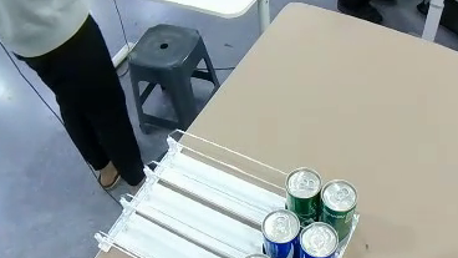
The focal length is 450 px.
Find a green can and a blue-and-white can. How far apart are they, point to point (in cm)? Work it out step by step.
Green can: pixel (340, 196), depth ≈ 62.4 cm
Blue-and-white can: pixel (281, 224), depth ≈ 60.3 cm
Offset in the image plane ≈ 9.0 cm
Depth offset = 62.4 − 60.3 = 2.1 cm
Total distance = √(offset in the image plane² + depth offset²) = √(9.0² + 2.1²) = 9.2 cm
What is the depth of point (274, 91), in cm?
92.3
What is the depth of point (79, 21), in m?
1.05
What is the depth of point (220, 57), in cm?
231.5
